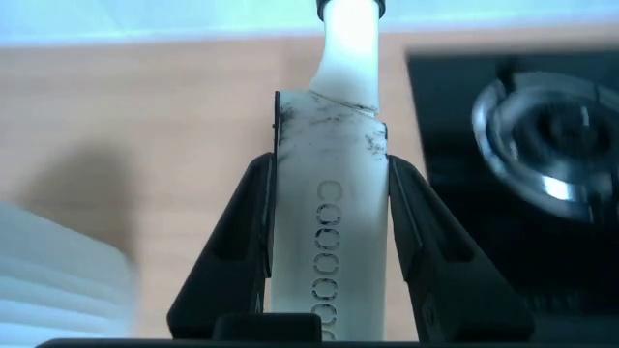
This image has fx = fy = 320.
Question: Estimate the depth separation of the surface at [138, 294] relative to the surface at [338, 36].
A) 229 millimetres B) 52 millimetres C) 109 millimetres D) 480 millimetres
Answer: A) 229 millimetres

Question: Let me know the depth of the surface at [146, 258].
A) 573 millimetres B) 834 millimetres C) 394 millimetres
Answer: C) 394 millimetres

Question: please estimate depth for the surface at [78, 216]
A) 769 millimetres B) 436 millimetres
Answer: B) 436 millimetres

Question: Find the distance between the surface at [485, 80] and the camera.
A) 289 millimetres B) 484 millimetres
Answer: B) 484 millimetres

